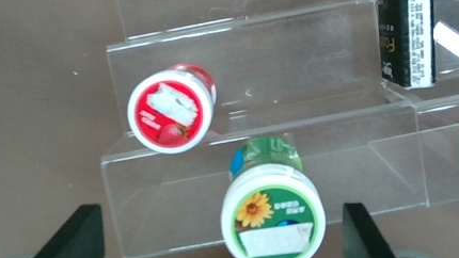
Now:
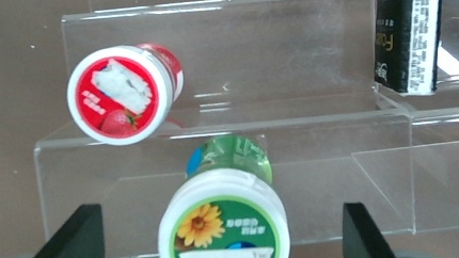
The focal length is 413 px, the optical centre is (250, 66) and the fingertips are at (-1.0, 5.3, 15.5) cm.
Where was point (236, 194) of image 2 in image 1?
[279, 182]
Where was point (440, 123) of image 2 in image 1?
[442, 109]
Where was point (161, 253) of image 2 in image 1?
[225, 234]
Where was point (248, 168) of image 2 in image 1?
[285, 162]
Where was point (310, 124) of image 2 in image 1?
[329, 121]
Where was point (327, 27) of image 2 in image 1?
[336, 34]
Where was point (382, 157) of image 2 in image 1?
[395, 143]
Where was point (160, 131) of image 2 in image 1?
[205, 138]
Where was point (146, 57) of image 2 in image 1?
[189, 78]
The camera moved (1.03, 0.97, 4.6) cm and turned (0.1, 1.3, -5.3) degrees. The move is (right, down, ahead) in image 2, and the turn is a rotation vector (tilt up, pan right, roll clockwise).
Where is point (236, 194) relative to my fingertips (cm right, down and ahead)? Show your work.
Match in image 1: (279, 182)
Lens distortion: small
With the camera's turn undone = (279, 182) rotated by (-0.1, -1.3, 5.3) degrees = (259, 184)
Parallax in x = 259 - 236 = 23 px
Pixels from centre = 259 - 250 = 9 px
Depth = (focal length · move right - pixels from centre · move ahead) / parallax = (413 · 1.03 - 9 · 4.6) / 23 = (425.39 - 41.4) / 23 = 383.99 / 23 = 16.7 cm
Right of the camera = (x - centre x) · depth / focal length = (236 - 250) · 16.7 / 413 = -0.6 cm
Down from the camera = (y - centre y) · depth / focal length = (194 - 66) · 16.7 / 413 = 5.2 cm
Offset = (right, down, depth) - fingertips = (-0.6, 5.2, 16.7) - (-1.0, 5.3, 15.5) = (0.4, -0.1, 1.2) cm
Between the fingers? maybe
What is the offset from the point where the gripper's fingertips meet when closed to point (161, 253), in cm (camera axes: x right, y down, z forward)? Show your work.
Match in image 1: (225, 234)
Lens distortion: small
With the camera's turn undone = (225, 234) rotated by (-0.1, -1.3, 5.3) degrees = (200, 232)
Parallax in x = 200 - 161 = 39 px
Pixels from centre = 200 - 250 = -50 px
Depth = (focal length · move right - pixels from centre · move ahead) / parallax = (413 · 1.03 - (-50) · 4.6) / 39 = (425.39 - (-230)) / 39 = 655.39 / 39 = 16.8 cm
Right of the camera = (x - centre x) · depth / focal length = (161 - 250) · 16.8 / 413 = -3.6 cm
Down from the camera = (y - centre y) · depth / focal length = (253 - 66) · 16.8 / 413 = 7.6 cm
Offset = (right, down, depth) - fingertips = (-3.6, 7.6, 16.8) - (-1.0, 5.3, 15.5) = (-2.6, 2.3, 1.3) cm
Between the fingers? no
